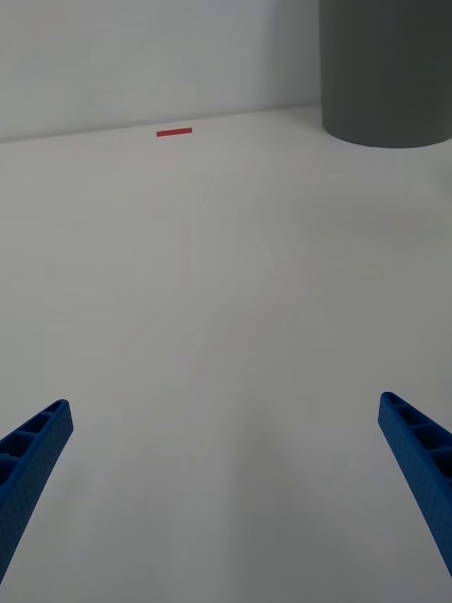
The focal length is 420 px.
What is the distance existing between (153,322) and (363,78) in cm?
33.0

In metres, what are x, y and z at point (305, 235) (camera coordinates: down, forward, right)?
(-0.052, 0.326, 0.062)

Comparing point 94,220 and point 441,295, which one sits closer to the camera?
point 441,295

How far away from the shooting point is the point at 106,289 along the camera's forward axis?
292 mm

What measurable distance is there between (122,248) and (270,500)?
225 mm

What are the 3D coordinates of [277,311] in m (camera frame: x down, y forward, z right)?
(0.006, 0.262, 0.032)

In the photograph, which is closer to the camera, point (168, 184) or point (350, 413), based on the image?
point (350, 413)

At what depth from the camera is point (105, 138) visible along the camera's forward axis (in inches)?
20.63

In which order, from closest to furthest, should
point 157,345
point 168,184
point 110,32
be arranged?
1. point 157,345
2. point 168,184
3. point 110,32

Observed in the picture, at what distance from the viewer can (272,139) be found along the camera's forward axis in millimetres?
478

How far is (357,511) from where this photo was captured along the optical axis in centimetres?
16.3

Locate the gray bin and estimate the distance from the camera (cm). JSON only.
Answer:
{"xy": [400, 42], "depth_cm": 37.2}

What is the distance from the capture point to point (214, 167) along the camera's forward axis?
0.43m

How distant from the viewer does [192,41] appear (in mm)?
488

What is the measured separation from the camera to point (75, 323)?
0.877 ft

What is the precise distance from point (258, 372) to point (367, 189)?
23.3 cm

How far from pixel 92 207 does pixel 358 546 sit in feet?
1.11

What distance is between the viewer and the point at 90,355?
245mm
